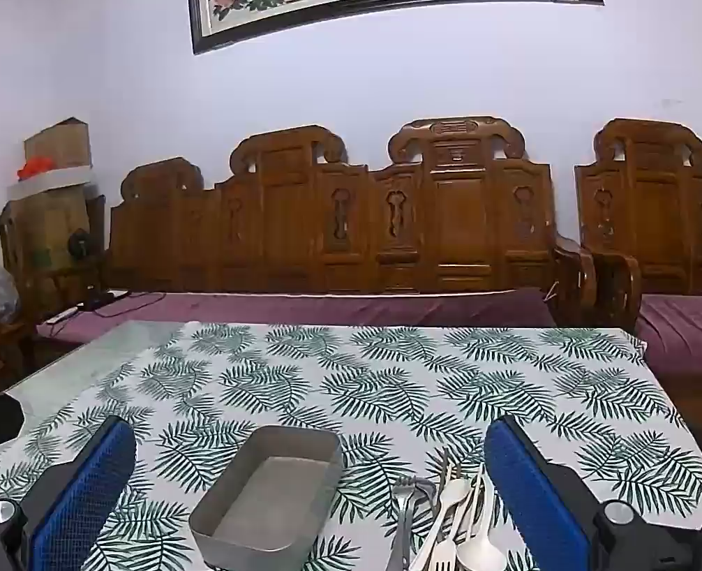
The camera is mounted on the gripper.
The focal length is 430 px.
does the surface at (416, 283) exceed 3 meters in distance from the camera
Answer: no
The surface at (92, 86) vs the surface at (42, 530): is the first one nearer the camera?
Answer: no
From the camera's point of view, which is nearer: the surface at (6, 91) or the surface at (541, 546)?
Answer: the surface at (541, 546)
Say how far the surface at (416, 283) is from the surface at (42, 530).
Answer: 1.57 meters
